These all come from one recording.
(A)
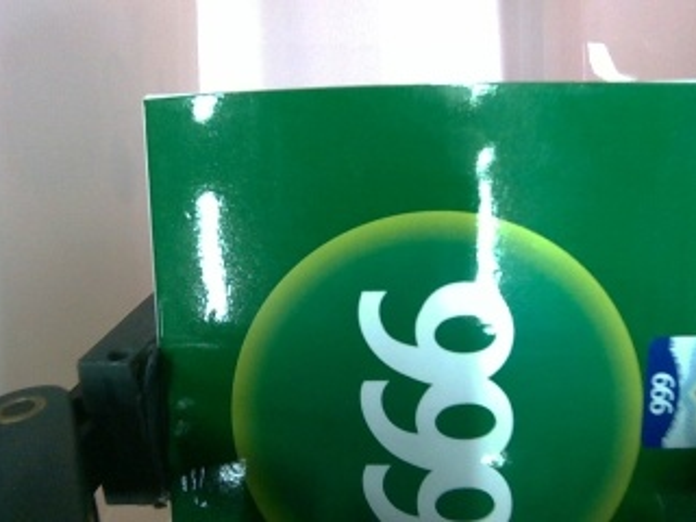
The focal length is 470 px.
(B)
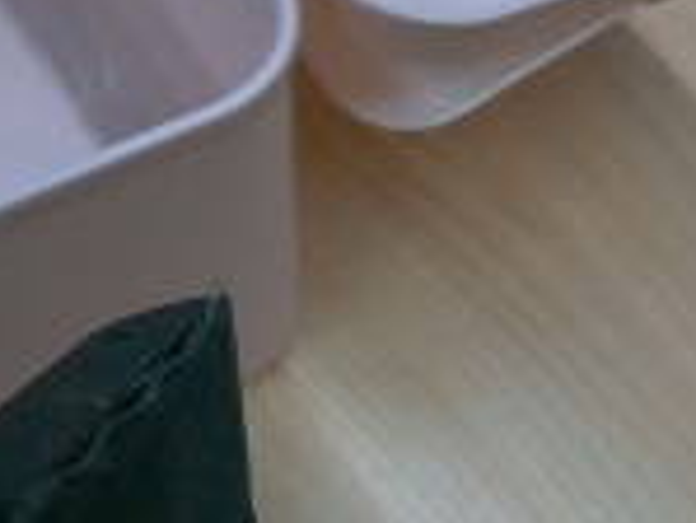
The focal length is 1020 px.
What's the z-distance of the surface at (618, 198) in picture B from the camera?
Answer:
Roughly 32.7cm.
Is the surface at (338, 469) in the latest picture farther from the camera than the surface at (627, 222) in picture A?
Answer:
Yes.
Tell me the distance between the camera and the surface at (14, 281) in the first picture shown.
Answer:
Roughly 20.1cm.
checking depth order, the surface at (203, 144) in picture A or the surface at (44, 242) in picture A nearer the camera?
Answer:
The surface at (203, 144) in picture A.
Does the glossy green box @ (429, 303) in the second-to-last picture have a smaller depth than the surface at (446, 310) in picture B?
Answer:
Yes.
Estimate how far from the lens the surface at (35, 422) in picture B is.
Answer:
Roughly 7.5cm.
